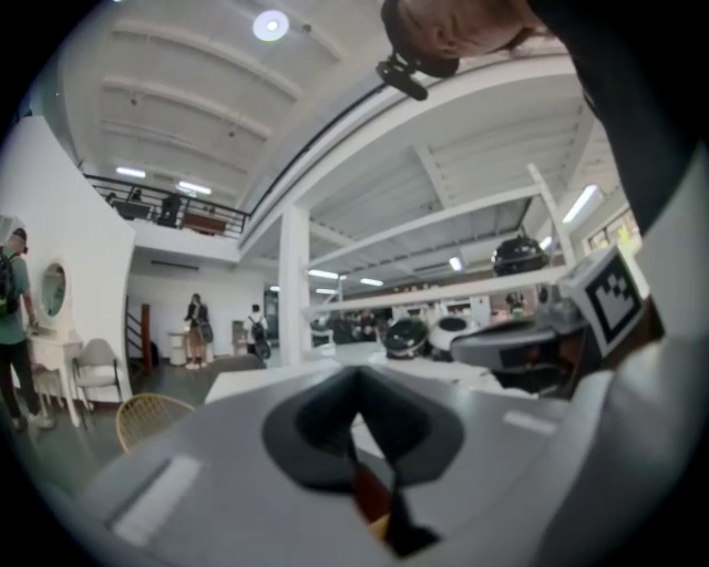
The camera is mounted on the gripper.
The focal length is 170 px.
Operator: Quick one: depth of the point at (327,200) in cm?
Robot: 214 centimeters
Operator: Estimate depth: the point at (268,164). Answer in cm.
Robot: 349 centimeters
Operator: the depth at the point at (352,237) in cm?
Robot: 323 centimeters
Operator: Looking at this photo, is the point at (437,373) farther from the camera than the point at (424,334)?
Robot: no
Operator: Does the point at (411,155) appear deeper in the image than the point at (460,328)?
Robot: yes
